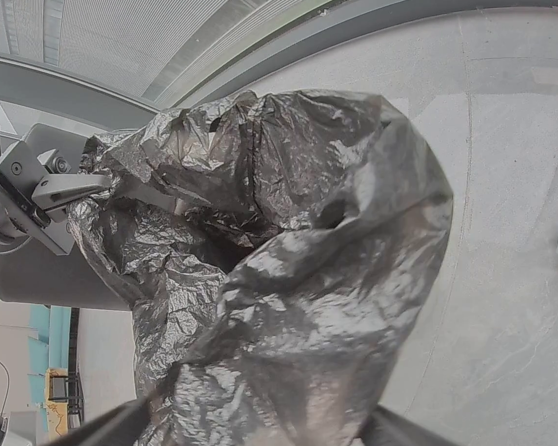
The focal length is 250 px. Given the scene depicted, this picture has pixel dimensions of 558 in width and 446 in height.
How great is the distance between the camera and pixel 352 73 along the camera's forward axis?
459 millimetres

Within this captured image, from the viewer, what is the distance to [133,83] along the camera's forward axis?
0.889m

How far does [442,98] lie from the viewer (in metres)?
0.332

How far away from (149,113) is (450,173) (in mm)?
1199

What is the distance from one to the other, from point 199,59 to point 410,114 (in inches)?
27.09

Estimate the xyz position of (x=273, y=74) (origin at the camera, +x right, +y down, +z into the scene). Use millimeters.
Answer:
(-5, -392, 641)

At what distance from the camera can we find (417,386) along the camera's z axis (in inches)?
9.84

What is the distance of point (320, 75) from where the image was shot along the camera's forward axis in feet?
1.707

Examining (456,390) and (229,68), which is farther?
(229,68)

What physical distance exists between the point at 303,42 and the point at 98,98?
909 millimetres

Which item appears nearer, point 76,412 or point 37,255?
point 37,255

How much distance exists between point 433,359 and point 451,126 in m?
0.300

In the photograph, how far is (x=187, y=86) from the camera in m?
0.900

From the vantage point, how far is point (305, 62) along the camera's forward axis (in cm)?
56.4

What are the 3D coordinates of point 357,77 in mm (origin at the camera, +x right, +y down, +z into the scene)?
(150, -273, 450)

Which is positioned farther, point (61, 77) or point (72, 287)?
point (61, 77)

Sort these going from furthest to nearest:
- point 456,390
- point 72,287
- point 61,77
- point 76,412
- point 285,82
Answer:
1. point 76,412
2. point 61,77
3. point 285,82
4. point 72,287
5. point 456,390

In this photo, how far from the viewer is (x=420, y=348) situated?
266mm

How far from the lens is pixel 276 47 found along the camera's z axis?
58.0 centimetres

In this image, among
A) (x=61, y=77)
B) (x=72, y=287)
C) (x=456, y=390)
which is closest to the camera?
(x=456, y=390)

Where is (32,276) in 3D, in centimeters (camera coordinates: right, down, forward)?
(-36.5, 6.3, 26.5)

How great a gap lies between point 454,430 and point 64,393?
3.654 meters

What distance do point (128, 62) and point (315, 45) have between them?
2.239 ft
